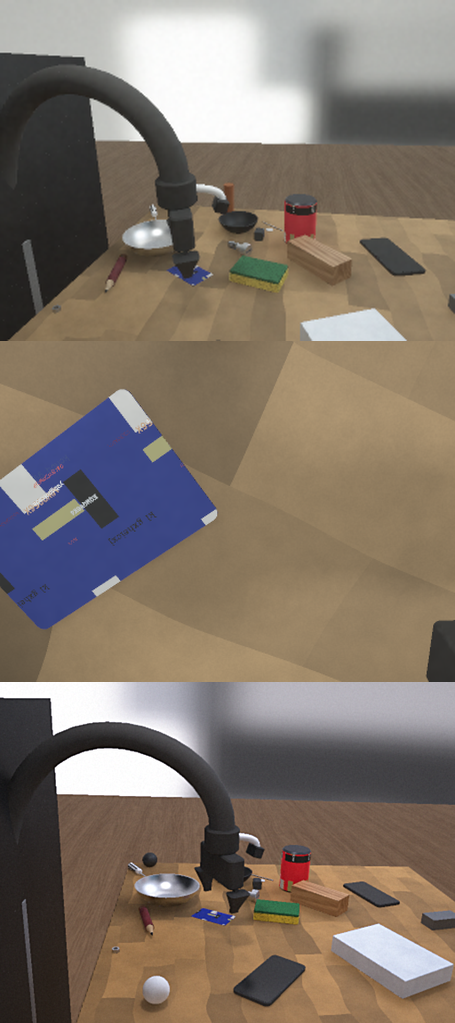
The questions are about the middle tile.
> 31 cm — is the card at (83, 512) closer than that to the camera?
yep
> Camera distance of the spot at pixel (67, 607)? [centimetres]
18
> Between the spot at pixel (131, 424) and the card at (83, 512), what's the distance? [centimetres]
4
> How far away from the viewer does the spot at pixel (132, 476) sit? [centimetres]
16
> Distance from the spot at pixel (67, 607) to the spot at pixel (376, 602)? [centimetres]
12
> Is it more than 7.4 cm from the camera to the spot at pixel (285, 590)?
yep
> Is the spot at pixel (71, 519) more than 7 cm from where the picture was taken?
yep
